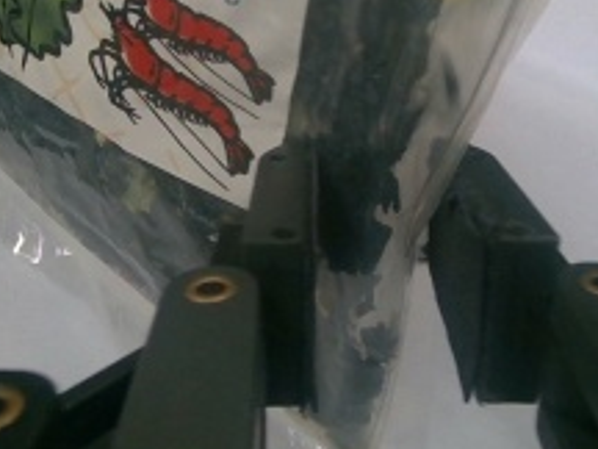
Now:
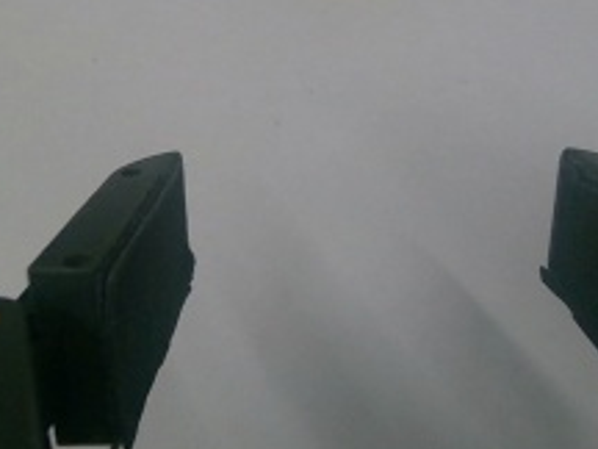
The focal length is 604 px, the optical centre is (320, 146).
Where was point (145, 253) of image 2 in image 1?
on the gripper
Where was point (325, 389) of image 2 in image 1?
out of view
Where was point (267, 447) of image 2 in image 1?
out of view
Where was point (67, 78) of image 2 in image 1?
out of view
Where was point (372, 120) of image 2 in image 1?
hidden
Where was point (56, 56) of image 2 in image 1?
out of view
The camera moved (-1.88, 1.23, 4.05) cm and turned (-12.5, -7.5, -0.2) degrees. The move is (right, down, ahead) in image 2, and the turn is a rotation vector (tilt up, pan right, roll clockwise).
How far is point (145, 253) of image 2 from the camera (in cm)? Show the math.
Same point in image 1: it moves with the camera, so can't triangulate
Estimated depth ≈ 7.7 cm
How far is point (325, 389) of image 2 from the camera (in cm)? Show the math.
Same point in image 1: out of view, so can't triangulate
Estimated depth ≈ 12.3 cm
